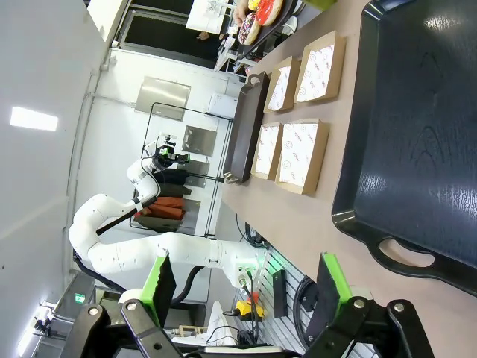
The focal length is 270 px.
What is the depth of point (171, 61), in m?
3.926
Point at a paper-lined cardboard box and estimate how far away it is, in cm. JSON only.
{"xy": [267, 152], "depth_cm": 70.9}
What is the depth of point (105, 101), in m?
3.706
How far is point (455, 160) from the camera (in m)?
0.224
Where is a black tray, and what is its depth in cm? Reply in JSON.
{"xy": [406, 190], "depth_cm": 28.9}
